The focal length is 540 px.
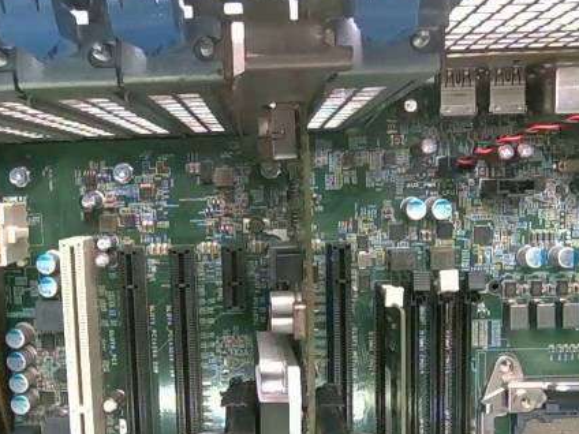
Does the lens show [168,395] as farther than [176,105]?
Yes

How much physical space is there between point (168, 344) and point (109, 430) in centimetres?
4.4

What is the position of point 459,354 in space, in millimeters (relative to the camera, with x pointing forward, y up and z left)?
(218, -55, -68)

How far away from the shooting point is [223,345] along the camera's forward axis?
0.705 feet

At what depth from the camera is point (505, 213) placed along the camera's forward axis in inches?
8.54

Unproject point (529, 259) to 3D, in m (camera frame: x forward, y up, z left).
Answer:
(0.215, -0.017, -0.093)

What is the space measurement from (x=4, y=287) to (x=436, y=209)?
175mm

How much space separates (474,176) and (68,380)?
177 mm

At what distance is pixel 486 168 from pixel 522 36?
2.50 inches

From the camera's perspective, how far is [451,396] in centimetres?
21.9

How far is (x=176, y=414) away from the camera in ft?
0.704

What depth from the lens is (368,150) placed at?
8.41 inches

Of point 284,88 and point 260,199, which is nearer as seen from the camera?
point 284,88

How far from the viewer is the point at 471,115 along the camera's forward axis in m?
0.201

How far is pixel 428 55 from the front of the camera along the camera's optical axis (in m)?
0.105

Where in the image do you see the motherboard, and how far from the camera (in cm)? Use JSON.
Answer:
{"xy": [474, 291], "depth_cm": 20.4}

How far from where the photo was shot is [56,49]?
0.315 feet

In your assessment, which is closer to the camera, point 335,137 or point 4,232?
point 4,232
